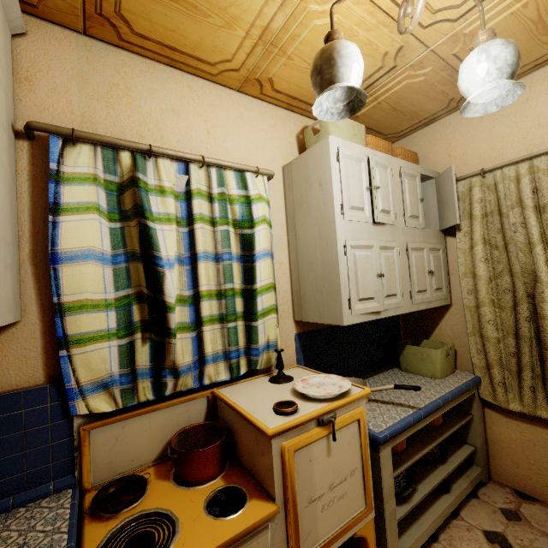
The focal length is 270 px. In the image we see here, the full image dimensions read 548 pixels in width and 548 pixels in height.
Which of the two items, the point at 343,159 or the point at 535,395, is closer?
the point at 343,159

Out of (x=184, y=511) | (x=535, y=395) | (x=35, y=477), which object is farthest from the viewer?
(x=535, y=395)

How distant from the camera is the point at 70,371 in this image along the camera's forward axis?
1182mm

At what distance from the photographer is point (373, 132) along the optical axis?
247 cm

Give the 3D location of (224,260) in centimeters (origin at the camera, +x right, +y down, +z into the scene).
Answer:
(-29, -8, 160)

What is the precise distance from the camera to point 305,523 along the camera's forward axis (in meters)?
1.12

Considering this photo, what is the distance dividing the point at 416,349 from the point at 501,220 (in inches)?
44.6

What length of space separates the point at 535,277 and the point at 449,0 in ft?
5.36

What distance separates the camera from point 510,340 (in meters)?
1.93

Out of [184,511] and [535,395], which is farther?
[535,395]

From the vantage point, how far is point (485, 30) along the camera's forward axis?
3.50 ft

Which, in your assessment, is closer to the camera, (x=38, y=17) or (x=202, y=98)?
(x=38, y=17)

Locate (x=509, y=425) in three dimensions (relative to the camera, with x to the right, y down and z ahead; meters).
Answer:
(1.74, 1.12, 2.03)

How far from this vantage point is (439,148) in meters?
2.35

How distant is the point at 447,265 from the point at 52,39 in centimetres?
292

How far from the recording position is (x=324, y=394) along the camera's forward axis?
1354 mm

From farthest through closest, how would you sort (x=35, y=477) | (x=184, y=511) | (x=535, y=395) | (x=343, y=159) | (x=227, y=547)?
(x=535, y=395), (x=343, y=159), (x=35, y=477), (x=184, y=511), (x=227, y=547)

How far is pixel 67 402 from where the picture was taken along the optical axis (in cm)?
120

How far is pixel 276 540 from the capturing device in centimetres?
105

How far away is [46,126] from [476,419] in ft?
10.4

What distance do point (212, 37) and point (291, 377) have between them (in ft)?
6.28

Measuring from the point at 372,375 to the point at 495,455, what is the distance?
41.4 inches

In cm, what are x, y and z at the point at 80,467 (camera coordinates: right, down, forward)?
(-85, 85, 120)
